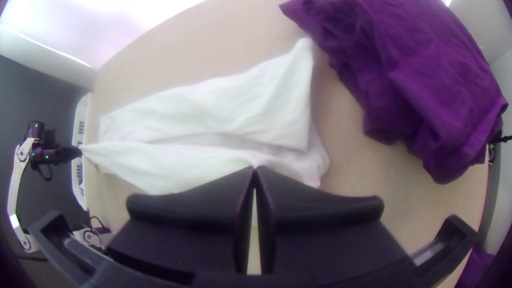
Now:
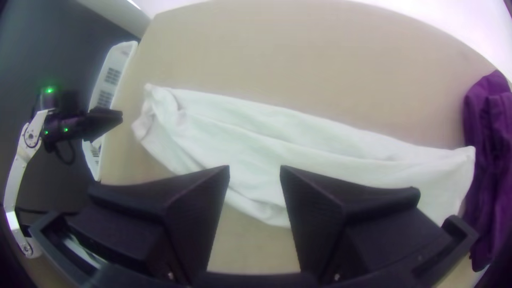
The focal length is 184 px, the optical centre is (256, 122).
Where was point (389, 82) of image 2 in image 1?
[216, 43]
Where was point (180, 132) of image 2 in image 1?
[115, 138]
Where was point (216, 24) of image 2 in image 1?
[127, 61]
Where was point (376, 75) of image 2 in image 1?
[207, 44]
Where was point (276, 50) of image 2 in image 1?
[153, 63]
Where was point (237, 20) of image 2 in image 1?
[137, 53]
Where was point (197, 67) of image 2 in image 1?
[120, 94]
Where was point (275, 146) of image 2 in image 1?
[152, 120]
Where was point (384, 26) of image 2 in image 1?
[217, 7]
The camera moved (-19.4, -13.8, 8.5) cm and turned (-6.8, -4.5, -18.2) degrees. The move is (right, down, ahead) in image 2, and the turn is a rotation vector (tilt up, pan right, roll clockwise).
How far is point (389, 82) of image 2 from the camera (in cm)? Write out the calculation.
In image 1: (216, 43)
Lens distortion: too large to triangulate
Depth: about 21.7 cm
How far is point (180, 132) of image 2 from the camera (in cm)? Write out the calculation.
In image 1: (115, 138)
Lens distortion: too large to triangulate
Depth: about 33.1 cm
